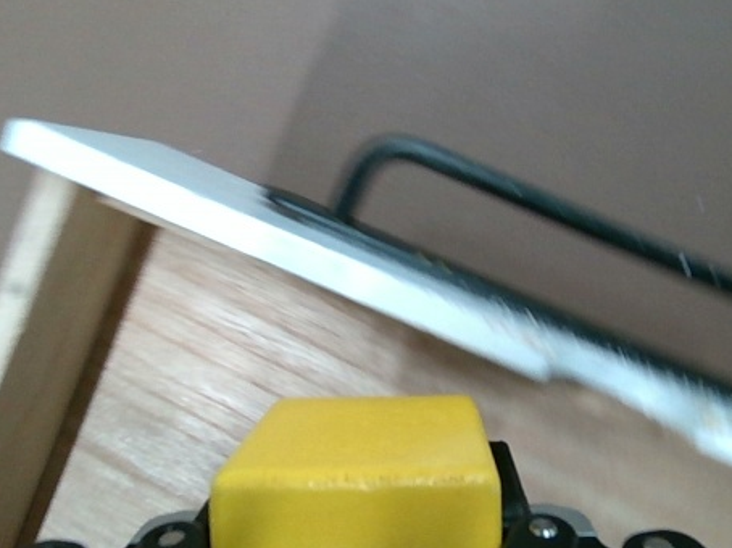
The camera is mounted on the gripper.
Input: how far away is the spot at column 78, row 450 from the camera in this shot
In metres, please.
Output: 0.232 m
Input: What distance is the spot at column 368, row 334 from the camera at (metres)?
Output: 0.212 m
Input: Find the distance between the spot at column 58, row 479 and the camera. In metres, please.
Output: 0.234 m
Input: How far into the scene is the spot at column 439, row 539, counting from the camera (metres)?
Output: 0.107 m
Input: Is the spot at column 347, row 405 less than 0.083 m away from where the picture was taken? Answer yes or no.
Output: no
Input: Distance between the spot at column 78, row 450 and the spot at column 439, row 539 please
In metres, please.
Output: 0.170 m
